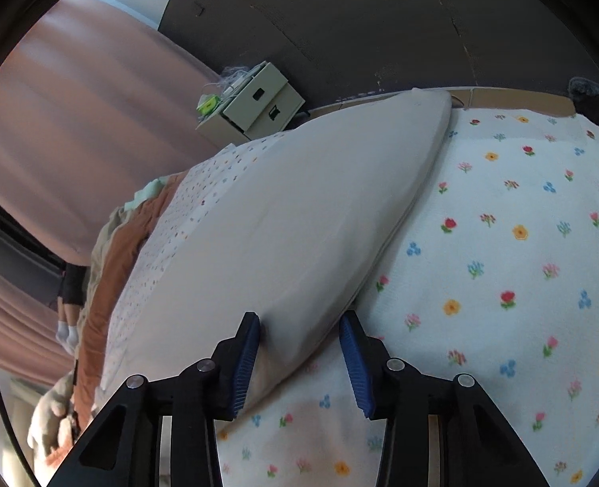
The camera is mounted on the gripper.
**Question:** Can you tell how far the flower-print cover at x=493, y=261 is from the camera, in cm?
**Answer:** The flower-print cover at x=493, y=261 sits about 7.7 centimeters away.

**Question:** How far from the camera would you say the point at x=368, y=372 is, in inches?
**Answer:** Looks like 2.7 inches.

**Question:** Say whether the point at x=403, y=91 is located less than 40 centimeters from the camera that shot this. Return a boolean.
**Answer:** False

